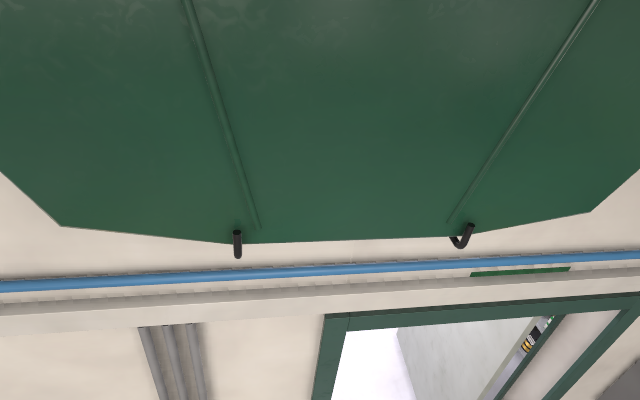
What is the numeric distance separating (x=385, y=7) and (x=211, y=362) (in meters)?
1.133

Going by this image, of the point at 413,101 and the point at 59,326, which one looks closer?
the point at 413,101

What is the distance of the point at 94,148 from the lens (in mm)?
603

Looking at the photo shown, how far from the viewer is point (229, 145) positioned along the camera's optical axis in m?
0.629

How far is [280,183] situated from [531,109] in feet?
1.519

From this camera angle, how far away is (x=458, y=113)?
0.665 m

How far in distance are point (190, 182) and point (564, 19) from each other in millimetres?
650

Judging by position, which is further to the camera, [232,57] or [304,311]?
[304,311]

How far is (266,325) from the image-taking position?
3.799 ft

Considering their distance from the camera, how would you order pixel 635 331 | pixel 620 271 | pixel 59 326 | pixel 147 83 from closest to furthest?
pixel 147 83 < pixel 59 326 < pixel 620 271 < pixel 635 331

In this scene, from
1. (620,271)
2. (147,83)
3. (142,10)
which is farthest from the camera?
(620,271)

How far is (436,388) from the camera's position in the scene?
2800 millimetres

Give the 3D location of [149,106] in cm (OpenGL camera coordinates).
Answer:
(-25.4, 13.9, -57.6)

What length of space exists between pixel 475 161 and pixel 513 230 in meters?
0.440

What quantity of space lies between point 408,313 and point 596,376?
4.045 feet

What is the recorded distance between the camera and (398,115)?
25.57 inches

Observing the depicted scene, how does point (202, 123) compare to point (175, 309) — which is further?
point (175, 309)

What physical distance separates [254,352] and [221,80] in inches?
37.02

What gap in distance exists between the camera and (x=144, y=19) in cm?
50.6

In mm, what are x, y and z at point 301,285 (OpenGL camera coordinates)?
(-51, -237, -1072)

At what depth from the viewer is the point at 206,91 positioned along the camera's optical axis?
57.6 centimetres

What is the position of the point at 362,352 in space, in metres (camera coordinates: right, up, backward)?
(0.380, -1.363, -3.459)

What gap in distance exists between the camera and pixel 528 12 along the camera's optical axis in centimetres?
57.8
